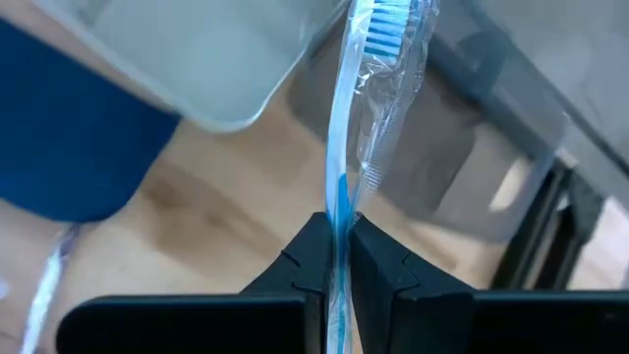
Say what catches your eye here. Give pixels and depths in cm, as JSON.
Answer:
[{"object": "blue toothbrush", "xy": [339, 138], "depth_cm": 11.7}]

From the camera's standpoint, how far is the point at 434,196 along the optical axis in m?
0.30

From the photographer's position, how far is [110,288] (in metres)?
0.21

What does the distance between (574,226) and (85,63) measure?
18.60 inches

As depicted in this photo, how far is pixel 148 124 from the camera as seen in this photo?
0.741 feet

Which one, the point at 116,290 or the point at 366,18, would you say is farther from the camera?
the point at 116,290

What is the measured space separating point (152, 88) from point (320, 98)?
0.13 m

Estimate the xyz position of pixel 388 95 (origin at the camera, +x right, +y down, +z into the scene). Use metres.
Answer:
(0.029, -0.030, 0.121)

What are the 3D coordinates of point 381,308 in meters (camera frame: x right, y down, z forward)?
(0.014, 0.028, 0.067)

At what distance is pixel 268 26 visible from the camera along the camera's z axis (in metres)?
0.26

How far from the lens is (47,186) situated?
0.20m

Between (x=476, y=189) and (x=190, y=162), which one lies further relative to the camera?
(x=476, y=189)

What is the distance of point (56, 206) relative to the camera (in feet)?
0.67

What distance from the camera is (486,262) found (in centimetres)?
32.0

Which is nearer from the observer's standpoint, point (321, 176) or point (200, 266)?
point (200, 266)

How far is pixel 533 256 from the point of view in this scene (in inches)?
12.64

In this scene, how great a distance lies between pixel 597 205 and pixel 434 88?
9.08 inches

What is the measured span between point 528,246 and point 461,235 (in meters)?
0.07
